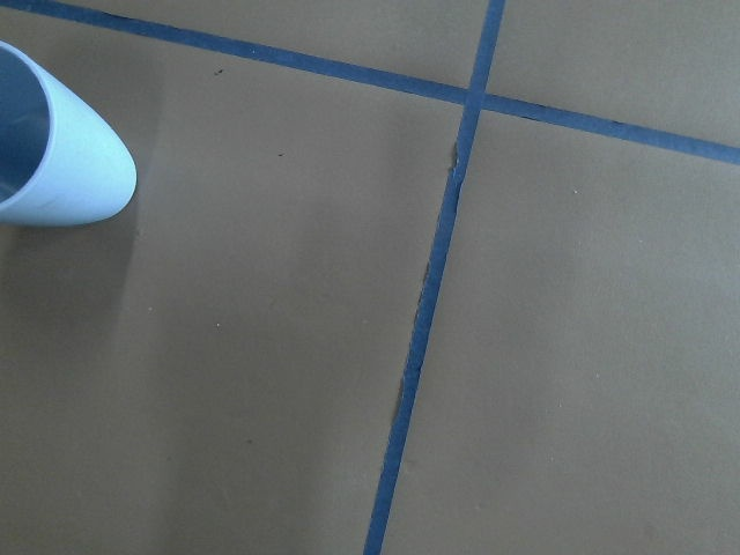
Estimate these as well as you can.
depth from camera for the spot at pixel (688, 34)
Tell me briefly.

Close to 0.331 m.

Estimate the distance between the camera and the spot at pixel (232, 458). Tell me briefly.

About 0.328 m.

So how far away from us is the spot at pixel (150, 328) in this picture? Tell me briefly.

0.330 m or so.

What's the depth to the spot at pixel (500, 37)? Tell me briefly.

About 0.333 m from the camera.

